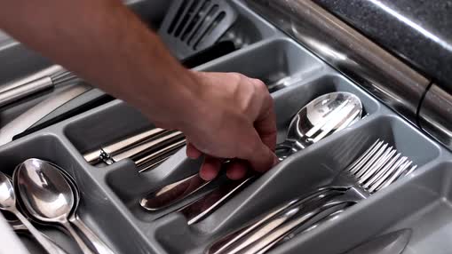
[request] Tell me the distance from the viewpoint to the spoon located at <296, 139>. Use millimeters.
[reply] About 817 mm from the camera.
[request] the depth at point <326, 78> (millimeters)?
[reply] Its depth is about 833 mm.
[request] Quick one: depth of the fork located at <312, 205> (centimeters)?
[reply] Its depth is about 75 cm.
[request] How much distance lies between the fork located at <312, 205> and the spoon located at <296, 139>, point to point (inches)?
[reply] Approximately 3 in.
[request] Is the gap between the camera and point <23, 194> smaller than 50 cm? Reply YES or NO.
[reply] NO
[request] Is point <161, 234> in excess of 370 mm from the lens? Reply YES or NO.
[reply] YES
